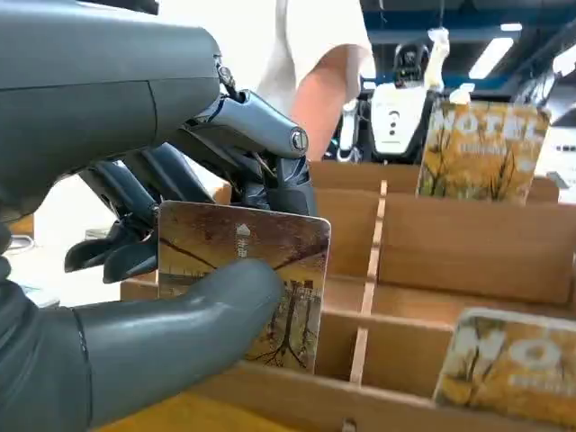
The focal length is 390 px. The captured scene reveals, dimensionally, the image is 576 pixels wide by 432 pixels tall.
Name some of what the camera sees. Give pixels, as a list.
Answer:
- card (284, 236)

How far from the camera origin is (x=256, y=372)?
0.371 feet

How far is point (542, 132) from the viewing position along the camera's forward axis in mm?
170

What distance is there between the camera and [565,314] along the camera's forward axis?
174mm

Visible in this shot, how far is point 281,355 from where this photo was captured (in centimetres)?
11.6

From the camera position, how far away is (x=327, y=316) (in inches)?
5.10

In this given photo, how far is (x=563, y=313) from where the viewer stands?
0.573 feet
